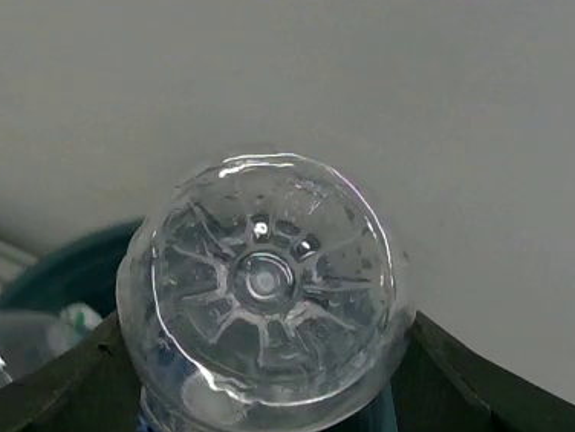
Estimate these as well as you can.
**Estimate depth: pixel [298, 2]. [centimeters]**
roughly 34.8 centimeters

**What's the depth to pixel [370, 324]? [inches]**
roughly 5.2 inches

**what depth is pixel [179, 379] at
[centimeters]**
roughly 12.6 centimeters

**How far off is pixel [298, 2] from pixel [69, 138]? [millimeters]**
roughly 269 millimeters

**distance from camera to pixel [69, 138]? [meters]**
roughly 0.523 meters

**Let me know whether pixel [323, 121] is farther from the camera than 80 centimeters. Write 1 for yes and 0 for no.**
0

